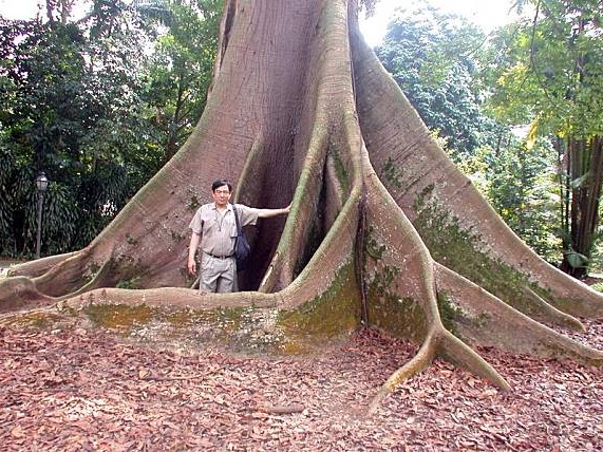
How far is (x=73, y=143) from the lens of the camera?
16234mm

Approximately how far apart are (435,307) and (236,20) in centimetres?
444

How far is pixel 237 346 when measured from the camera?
153 inches

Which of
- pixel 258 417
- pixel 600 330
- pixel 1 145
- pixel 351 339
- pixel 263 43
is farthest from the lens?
pixel 1 145

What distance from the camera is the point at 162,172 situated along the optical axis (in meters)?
5.82

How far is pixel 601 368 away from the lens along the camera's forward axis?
4169 millimetres

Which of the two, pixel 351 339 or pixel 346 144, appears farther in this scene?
pixel 346 144

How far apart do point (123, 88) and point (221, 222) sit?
12888 mm

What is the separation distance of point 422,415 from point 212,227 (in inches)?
97.6

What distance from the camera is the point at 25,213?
15.5m

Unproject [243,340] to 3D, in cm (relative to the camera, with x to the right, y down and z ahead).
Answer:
(-44, 87, 391)

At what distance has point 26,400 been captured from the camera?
9.91 feet

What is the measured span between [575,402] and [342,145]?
3.17m

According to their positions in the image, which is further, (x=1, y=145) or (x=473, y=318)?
(x=1, y=145)

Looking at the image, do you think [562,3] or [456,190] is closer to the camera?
[456,190]

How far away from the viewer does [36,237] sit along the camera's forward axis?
51.3ft

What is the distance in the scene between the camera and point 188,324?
3.94 meters

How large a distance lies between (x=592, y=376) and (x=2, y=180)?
15677 millimetres

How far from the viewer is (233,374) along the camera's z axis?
11.8 feet

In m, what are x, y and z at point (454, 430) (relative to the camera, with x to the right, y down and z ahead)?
(0.90, 1.20, 3.06)

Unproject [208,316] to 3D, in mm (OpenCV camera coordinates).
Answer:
(-712, 692, 3958)

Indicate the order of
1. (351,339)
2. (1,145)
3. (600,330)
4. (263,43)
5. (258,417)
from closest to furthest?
(258,417) < (351,339) < (600,330) < (263,43) < (1,145)

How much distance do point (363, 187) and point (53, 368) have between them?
309 cm
